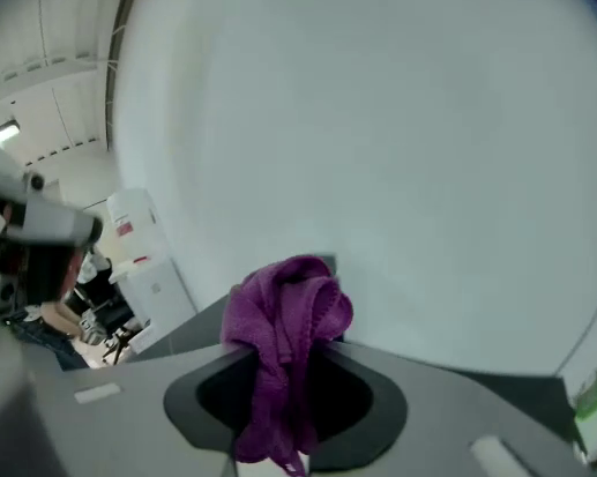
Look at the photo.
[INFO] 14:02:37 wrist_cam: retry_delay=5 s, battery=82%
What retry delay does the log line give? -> 5 s
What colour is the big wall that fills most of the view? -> White or pale grey
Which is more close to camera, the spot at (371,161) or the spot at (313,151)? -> The spot at (371,161) is the nearer one.
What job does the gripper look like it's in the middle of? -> Holding or moving a cloth
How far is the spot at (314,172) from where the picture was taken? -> The camera is 23.5 cm from the spot at (314,172).
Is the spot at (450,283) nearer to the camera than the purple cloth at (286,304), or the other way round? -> Pretty sure it's the purple cloth at (286,304).
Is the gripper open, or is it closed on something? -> It looks closed on a piece of fabric.
